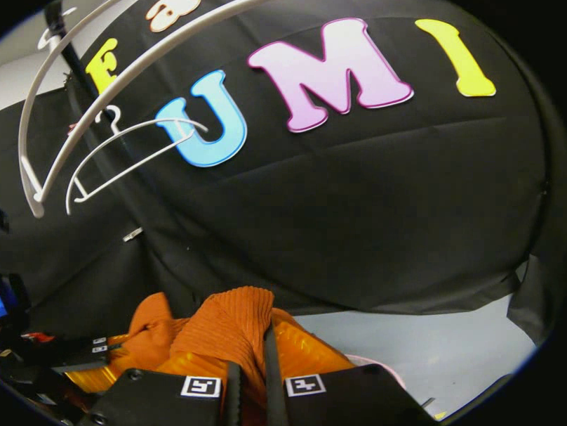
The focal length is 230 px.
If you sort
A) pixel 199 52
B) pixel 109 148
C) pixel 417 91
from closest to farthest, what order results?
pixel 417 91 → pixel 199 52 → pixel 109 148

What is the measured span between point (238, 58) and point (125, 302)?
1.22 metres

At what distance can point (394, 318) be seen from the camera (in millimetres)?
909

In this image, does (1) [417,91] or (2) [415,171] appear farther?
(2) [415,171]

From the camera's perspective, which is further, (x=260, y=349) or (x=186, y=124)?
(x=186, y=124)

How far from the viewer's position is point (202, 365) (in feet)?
0.23

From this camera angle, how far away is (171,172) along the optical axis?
733mm

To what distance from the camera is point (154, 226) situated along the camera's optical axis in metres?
0.92

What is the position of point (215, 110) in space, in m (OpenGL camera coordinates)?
(-0.187, 0.342, -0.573)

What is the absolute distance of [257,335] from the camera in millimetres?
96

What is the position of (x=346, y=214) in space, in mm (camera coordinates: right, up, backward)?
(188, -3, -652)

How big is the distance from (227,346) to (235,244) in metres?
0.77

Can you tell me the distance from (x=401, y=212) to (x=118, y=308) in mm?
1259

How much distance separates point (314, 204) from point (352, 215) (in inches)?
4.81

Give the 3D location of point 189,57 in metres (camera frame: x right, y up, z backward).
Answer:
(-0.260, 0.543, -0.481)

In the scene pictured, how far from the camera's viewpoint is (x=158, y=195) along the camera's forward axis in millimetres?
816

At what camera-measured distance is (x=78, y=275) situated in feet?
2.12

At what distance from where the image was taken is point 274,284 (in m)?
0.93

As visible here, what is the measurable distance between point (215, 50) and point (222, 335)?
0.72m

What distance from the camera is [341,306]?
95.9 cm

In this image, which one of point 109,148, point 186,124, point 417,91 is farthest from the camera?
point 109,148

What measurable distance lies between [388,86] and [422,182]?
0.966 feet

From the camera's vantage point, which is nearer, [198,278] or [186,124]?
[186,124]
